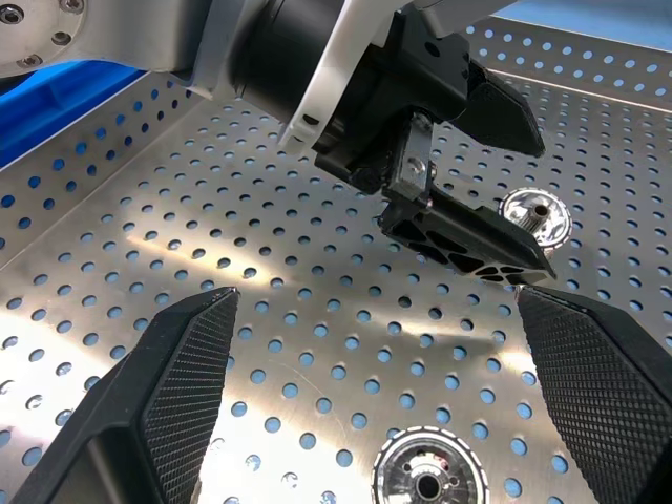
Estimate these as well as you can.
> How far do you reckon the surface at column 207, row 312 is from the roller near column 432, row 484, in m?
0.106 metres
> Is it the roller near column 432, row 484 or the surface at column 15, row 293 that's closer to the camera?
the roller near column 432, row 484
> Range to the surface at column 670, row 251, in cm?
24.7 centimetres
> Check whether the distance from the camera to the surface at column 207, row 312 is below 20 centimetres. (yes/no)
yes
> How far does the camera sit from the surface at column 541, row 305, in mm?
94 millimetres
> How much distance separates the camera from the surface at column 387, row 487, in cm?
14.2 centimetres
